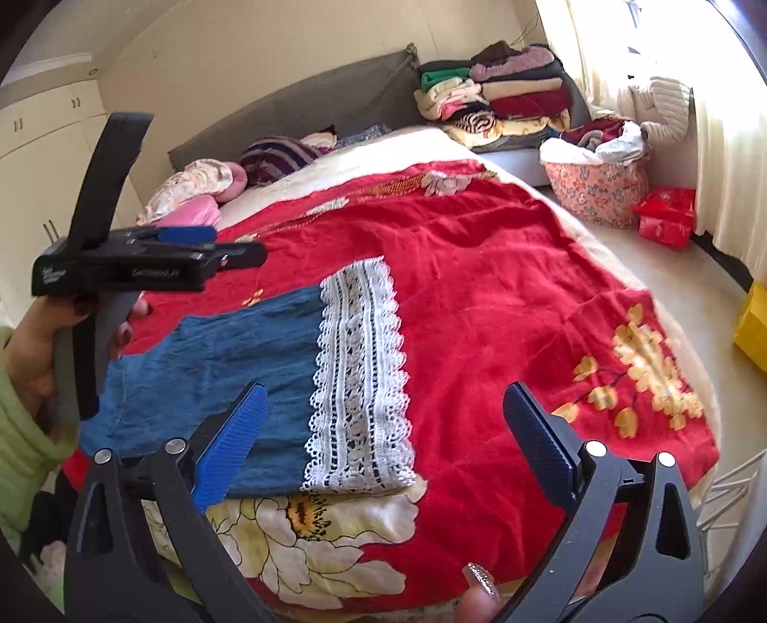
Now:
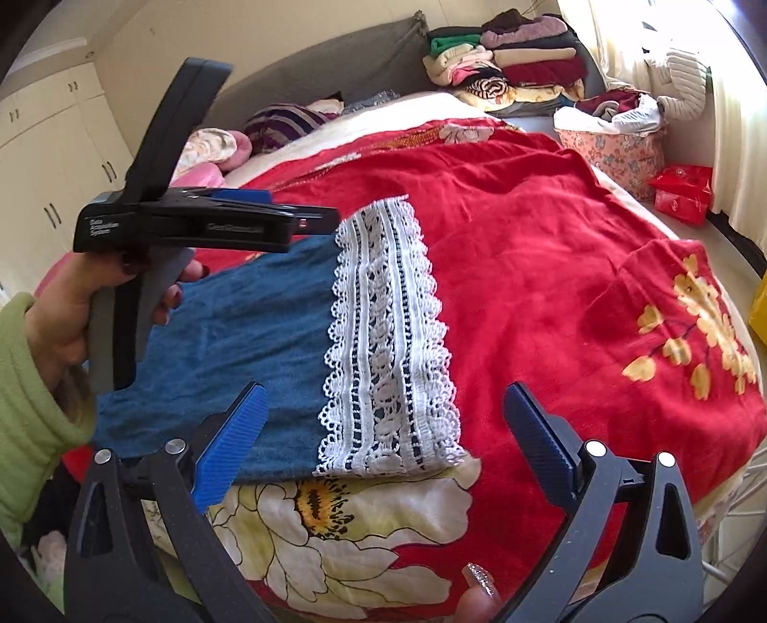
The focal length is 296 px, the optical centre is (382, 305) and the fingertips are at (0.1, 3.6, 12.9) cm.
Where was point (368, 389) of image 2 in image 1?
[343, 426]
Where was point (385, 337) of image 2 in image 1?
[357, 385]
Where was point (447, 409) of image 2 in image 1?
[399, 443]
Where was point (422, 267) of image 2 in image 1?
[391, 325]
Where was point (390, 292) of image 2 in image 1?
[363, 347]
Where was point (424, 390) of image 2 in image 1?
[383, 428]
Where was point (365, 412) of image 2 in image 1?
[341, 443]
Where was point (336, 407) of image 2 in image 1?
[318, 439]
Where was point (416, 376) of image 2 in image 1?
[377, 417]
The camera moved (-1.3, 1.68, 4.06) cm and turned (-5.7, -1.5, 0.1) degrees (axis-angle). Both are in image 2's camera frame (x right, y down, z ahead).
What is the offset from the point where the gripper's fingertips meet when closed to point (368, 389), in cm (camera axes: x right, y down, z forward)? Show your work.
Match in image 1: (343, 426)
Lens distortion: too large to triangulate
Depth ≈ 14.2 cm
Right of the camera ≈ -0.7 cm
Down from the camera ≈ 4.2 cm
From the fingertips = (right, down, depth) − fingertips = (-0.7, 4.2, 14.2) − (0.1, 3.6, 12.9) = (-0.8, 0.6, 1.3) cm
Between the fingers? maybe
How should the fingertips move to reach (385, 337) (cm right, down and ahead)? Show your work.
Match in image 1: (357, 385)
Lens distortion: small
Without the rotation = (357, 385) rotated by (5.7, 1.5, -0.1) degrees = (365, 354)
Disparity in x = 365 − 385 = -20 px
Pixels from centre = 365 − 382 = -17 px
Depth = (focal length × move right − pixels from centre × move ahead) / disparity = (296 × (-1.3) − (-17) × 4.06) / (-20) = (-384.8 − (-69.02)) / (-20) = -315.78 / (-20) = 15.8 cm
Right of the camera = (x − centre x) × depth / focal length = (385 − 382) × 15.8 / 296 = 0.2 cm
Down from the camera = (y − centre y) × depth / focal length = (337 − 305) × 15.8 / 296 = 1.7 cm
From the fingertips = (right, down, depth) − fingertips = (0.2, 1.7, 15.8) − (0.1, 3.6, 12.9) = (0.1, -1.9, 2.9) cm
Between the fingers? no
